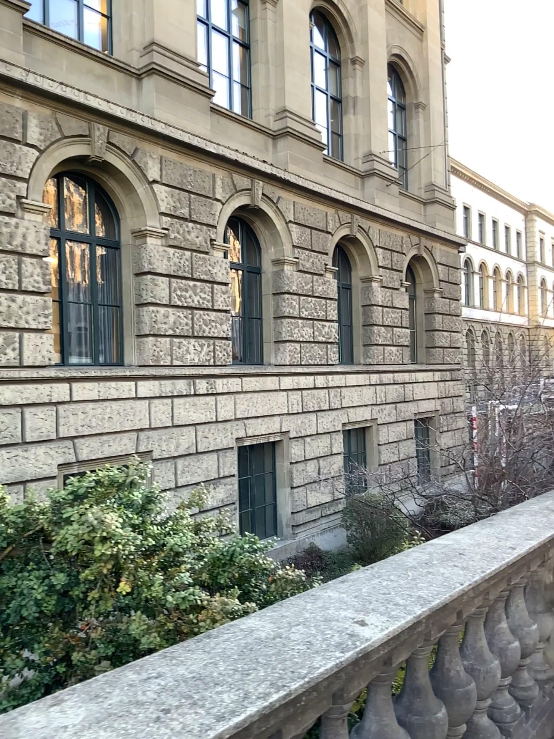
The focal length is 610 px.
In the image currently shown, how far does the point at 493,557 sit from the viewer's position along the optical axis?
85.7 inches

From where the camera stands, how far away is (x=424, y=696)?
2062 millimetres

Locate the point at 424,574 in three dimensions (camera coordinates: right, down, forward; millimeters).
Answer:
(475, 682, 1958)

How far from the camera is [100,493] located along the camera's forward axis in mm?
2420

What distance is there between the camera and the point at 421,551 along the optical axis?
224 centimetres

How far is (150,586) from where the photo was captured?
7.52 feet

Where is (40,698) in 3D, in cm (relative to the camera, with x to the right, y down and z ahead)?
(-46, 66, 120)

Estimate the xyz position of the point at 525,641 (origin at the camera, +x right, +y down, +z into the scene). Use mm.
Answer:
(1189, 1332, 2916)

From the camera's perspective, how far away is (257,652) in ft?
4.47

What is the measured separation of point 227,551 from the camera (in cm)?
252

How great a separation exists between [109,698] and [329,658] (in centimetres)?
48

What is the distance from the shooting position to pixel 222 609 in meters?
2.14

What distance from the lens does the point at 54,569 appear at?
2.40 metres

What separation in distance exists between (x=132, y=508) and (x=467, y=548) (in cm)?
134
